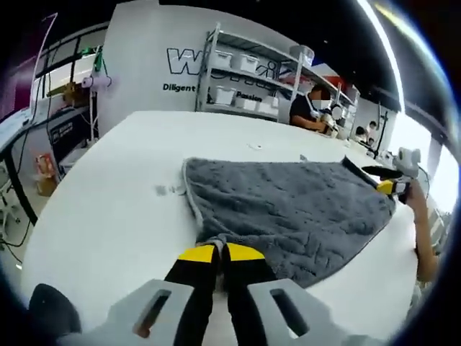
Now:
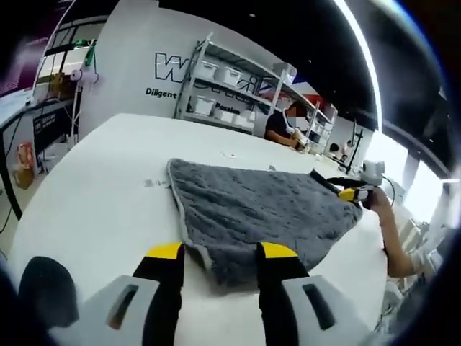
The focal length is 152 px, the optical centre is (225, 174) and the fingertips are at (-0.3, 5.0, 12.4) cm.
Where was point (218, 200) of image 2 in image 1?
[244, 207]
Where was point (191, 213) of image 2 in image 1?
[210, 225]
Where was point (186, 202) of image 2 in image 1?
[205, 212]
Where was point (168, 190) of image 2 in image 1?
[183, 198]
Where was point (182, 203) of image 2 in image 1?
[200, 212]
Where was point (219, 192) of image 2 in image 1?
[245, 197]
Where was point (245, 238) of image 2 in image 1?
[277, 249]
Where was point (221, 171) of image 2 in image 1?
[247, 168]
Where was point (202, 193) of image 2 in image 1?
[223, 200]
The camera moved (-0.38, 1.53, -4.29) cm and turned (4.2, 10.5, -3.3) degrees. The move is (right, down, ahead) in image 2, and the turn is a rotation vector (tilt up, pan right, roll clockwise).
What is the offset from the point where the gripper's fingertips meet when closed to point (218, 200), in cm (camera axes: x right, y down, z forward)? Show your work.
Match in image 1: (244, 207)
Lens distortion: small
Corrected for the turn = (244, 207) rotated by (-4.2, -10.5, 3.3) degrees = (214, 219)
Shift in y = 219 - 200 = 19 px
Pixels from centre = 219 - 174 = 45 px
Depth = (focal length * move down - pixels from centre * move ahead) / shift = (152 * 1.53 - 45 * (-4.29)) / 19 = (232.56 - (-193.05)) / 19 = 425.61 / 19 = 22.4 cm
Right of the camera = (x - centre x) * depth / focal length = (218 - 225) * 22.4 / 152 = -1.0 cm
Down from the camera = (y - centre y) * depth / focal length = (200 - 174) * 22.4 / 152 = 3.8 cm
Offset = (right, down, depth) - fingertips = (-1.0, 3.8, 22.4) - (-0.3, 5.0, 12.4) = (-0.7, -1.2, 10.0) cm
Would closing now pinch that exact spot? no
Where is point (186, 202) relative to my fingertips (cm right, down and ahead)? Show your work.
Match in image 1: (205, 212)
Lens distortion: small
Corrected for the turn = (205, 212) rotated by (-4.2, -10.5, 3.3) degrees = (172, 224)
Shift in y = 224 - 202 = 22 px
Pixels from centre = 224 - 174 = 50 px
Depth = (focal length * move down - pixels from centre * move ahead) / shift = (152 * 1.53 - 50 * (-4.29)) / 22 = (232.56 - (-214.5)) / 22 = 447.06 / 22 = 20.3 cm
Right of the camera ≈ -5.3 cm
Down from the camera ≈ 3.9 cm
Offset = (right, down, depth) - fingertips = (-5.3, 3.9, 20.3) - (-0.3, 5.0, 12.4) = (-5.0, -1.1, 7.9) cm
Would closing now pinch that exact spot? no
